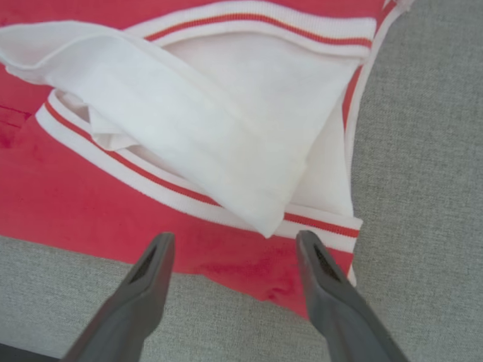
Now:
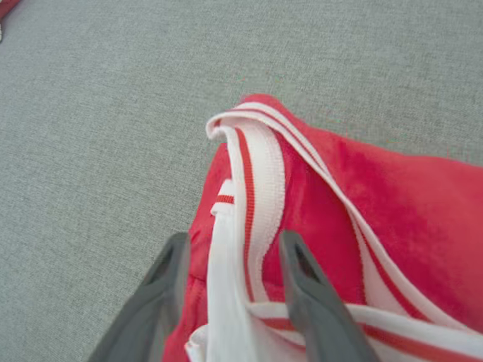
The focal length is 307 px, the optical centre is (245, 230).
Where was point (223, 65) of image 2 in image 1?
out of view
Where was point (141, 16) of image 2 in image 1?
out of view
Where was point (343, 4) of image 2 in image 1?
out of view
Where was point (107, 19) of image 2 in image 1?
out of view
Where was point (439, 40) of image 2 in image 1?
out of view
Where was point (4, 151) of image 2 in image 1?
out of view
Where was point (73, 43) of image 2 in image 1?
out of view
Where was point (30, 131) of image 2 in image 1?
out of view
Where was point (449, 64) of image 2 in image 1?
out of view
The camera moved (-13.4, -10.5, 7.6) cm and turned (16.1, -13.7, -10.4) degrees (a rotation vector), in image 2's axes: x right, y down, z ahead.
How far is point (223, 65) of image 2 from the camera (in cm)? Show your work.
In image 1: out of view, so can't triangulate
Depth by eye ≈ 19.3 cm
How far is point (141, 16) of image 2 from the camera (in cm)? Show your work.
In image 1: out of view, so can't triangulate
Depth by eye ≈ 23.8 cm
